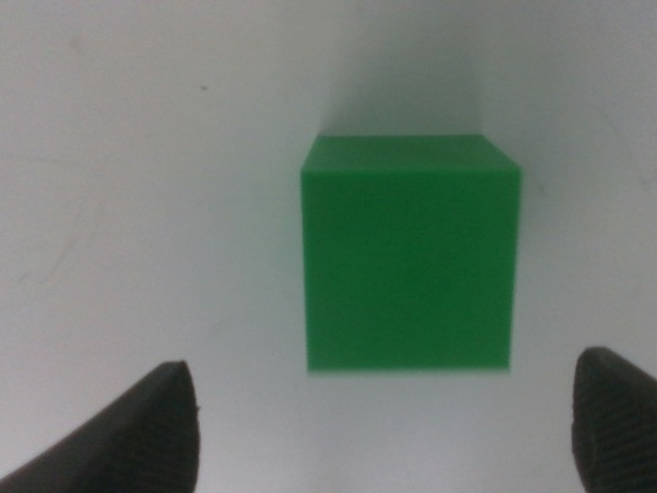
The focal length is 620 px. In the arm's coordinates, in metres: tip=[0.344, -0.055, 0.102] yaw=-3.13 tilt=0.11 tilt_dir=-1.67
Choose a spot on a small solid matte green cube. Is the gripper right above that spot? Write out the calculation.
Small solid matte green cube: at (411, 197)
Where the gripper would land: (390, 350)
Offset right in the image: about 0.005 m
Offset up in the image: about 0.035 m
Image right, in the arm's axes = (cos(yaw), sin(yaw)) = (cos(-3.13), sin(-3.13)) = (-1.000, -0.012)
Image up, in the arm's axes = (-sin(yaw), cos(yaw)) = (0.012, -1.000)
Move = offset right * image right + offset up * image up = 0.005 * (-1.000, -0.012) + 0.035 * (0.012, -1.000) = (-0.005, -0.035) m
Target = tip + move = (0.344, -0.055) + (-0.005, -0.035) = (0.339, -0.090) m
Distance to move = sqrt((-0.005)^2 + (-0.035)^2) = 0.035 m
Lined up (within 0.02 m)? 0.035 >= 0.02, so no
